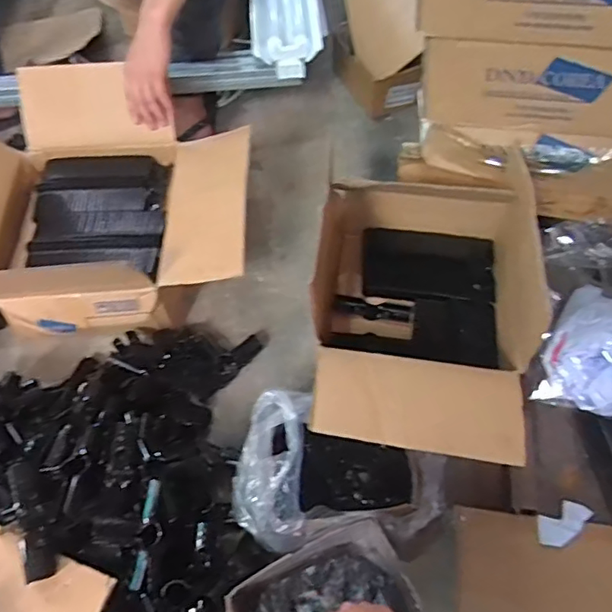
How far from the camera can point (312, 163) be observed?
3.875ft

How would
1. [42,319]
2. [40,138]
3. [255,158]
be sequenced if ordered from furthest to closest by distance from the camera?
[255,158] > [40,138] > [42,319]

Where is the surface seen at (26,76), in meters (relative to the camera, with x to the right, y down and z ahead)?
(-0.471, -0.388, 0.977)

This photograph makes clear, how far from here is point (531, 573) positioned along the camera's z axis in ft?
2.517

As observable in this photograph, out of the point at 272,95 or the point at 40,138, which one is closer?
the point at 40,138

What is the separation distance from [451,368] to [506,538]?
250 millimetres

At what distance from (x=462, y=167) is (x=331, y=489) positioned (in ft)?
1.722

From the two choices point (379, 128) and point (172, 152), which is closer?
point (172, 152)

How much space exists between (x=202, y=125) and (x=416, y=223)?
480mm

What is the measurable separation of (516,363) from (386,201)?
0.378 meters

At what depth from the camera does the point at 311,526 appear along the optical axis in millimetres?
697

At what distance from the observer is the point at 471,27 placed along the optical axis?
68.1 centimetres

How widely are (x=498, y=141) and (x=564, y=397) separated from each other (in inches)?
14.68

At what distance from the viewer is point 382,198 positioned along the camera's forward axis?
1006mm

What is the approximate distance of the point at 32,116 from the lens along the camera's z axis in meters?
0.994

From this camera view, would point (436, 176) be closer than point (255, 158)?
Yes

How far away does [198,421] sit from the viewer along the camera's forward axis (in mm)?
833

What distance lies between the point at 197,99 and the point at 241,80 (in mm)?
95

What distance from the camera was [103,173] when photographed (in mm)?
1046

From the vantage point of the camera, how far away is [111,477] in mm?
697

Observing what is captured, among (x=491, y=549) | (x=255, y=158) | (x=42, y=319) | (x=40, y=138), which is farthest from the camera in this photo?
(x=255, y=158)

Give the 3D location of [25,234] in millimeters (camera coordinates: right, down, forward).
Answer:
(-469, -120, 967)

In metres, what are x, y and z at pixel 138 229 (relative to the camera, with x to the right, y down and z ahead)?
(-0.275, -0.125, 0.948)
